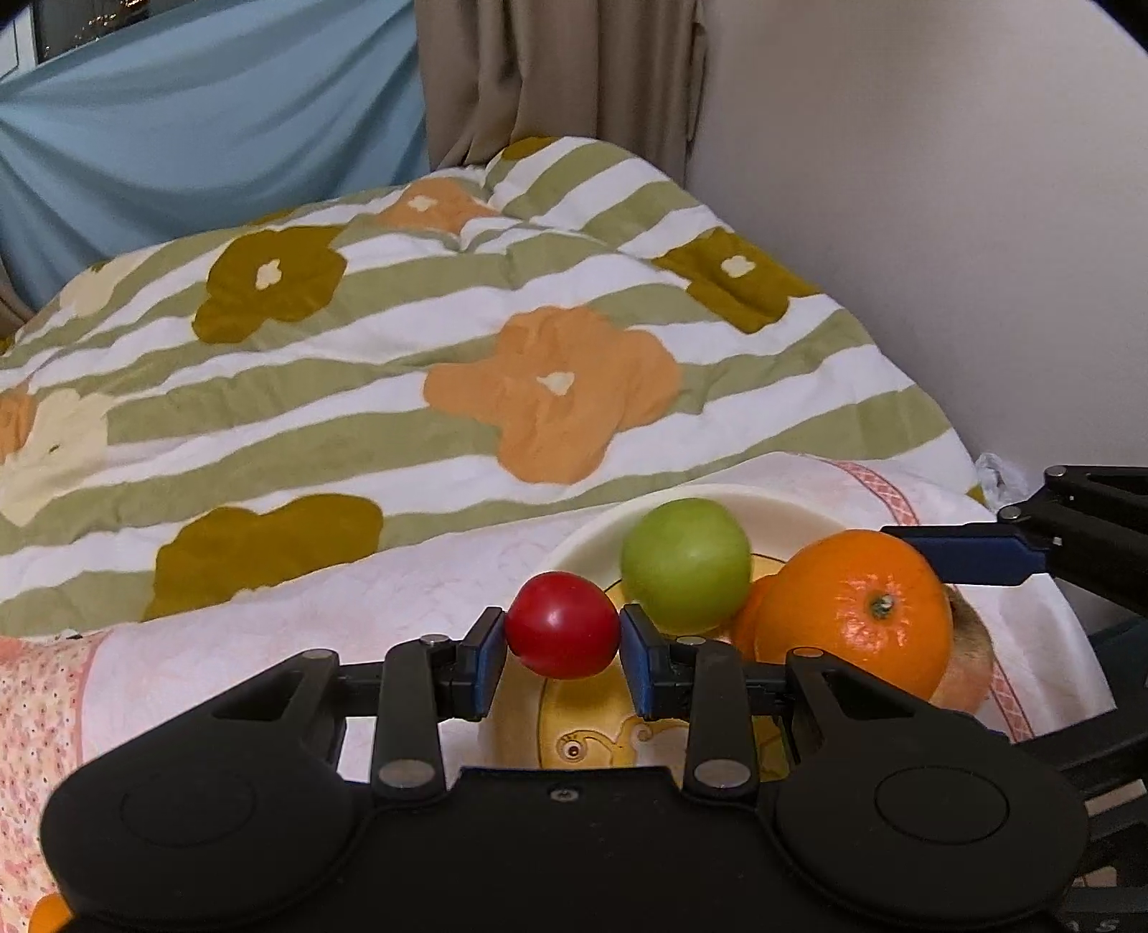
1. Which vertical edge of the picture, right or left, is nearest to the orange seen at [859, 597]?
right
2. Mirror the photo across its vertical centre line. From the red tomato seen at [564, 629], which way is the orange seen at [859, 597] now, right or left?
left
